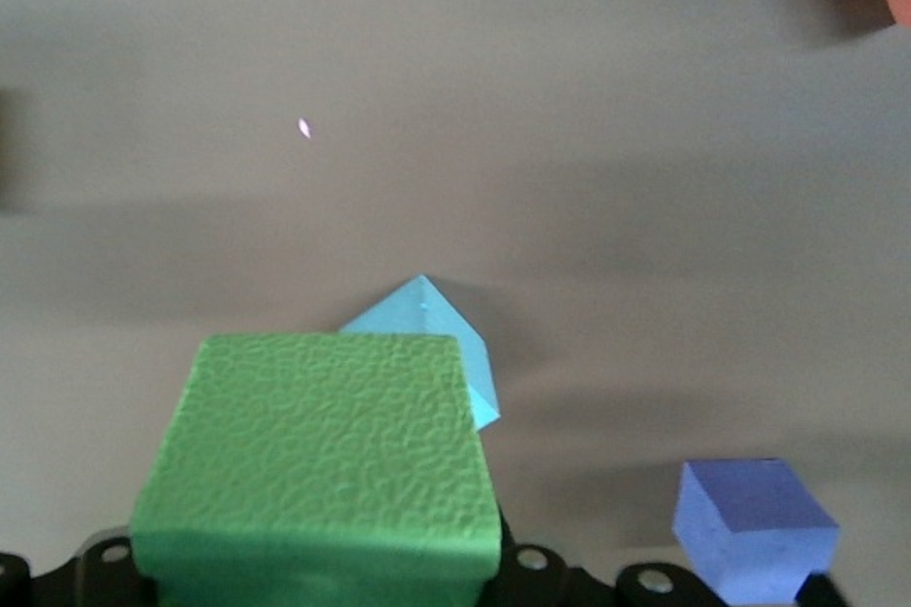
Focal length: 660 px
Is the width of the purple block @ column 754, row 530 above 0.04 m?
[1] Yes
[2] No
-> 1
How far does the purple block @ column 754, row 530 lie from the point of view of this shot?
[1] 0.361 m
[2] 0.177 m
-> 1
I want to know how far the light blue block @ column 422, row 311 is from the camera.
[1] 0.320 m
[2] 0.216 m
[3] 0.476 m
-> 1
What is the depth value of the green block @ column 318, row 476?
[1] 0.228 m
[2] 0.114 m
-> 2
